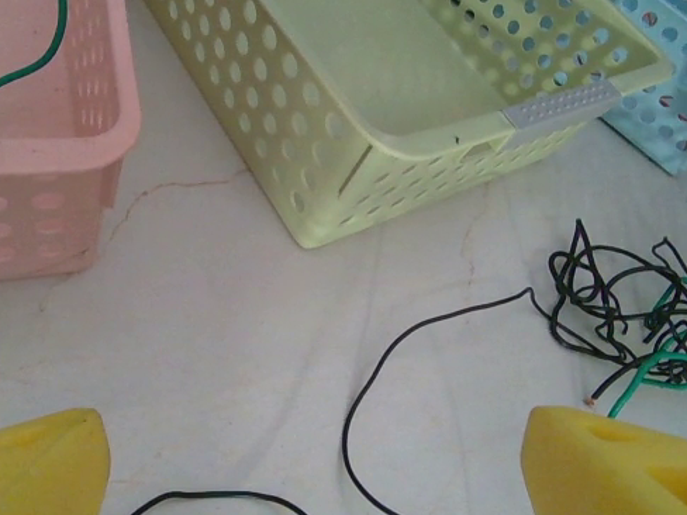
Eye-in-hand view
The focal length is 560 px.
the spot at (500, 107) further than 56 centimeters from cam no
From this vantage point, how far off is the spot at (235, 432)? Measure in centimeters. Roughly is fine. around 19 centimeters
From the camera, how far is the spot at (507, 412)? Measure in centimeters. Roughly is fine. around 24 centimeters
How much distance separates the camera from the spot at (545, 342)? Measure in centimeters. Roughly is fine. around 27 centimeters
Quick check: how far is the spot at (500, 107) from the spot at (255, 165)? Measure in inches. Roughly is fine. around 7 inches
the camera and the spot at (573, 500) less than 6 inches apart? yes
